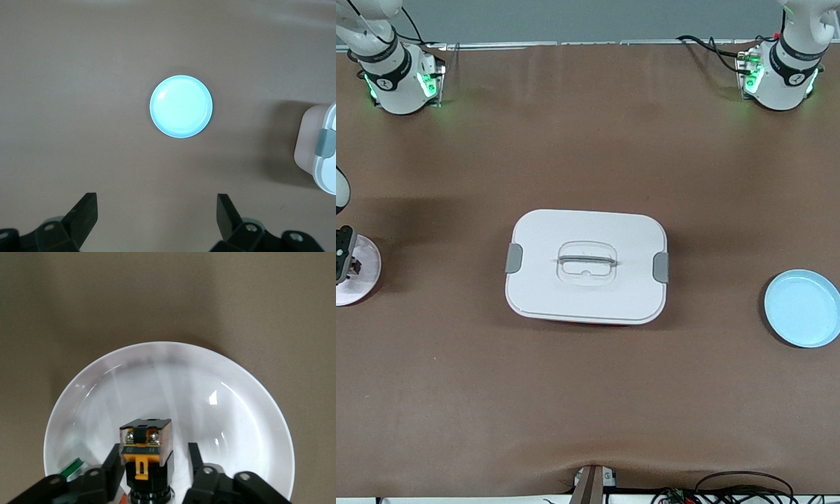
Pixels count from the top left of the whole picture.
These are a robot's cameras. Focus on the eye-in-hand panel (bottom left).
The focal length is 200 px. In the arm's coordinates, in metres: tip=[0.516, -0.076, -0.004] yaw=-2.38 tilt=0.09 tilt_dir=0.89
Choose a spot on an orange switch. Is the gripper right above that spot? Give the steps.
Orange switch: pixel (146, 449)
Where the gripper would land: (155, 452)
Gap right in the image ≈ 0.000 m
Gap up in the image ≈ 0.020 m
Image right, in the arm's axes = (cos(yaw), sin(yaw)) = (cos(-2.38), sin(-2.38)) = (-0.724, -0.690)
Image up, in the arm's axes = (-sin(yaw), cos(yaw)) = (0.690, -0.724)
Move = gap right × image right + gap up × image up = 0.000 × (-0.724, -0.690) + 0.020 × (0.690, -0.724) = (0.014, -0.014) m
Target = tip + move = (0.516, -0.076) + (0.014, -0.014) = (0.530, -0.090) m
Distance to move = √(0.014² + (-0.014)²) = 0.01980 m
Lined up (within 0.02 m)? 0.01980 < 0.02, so yes
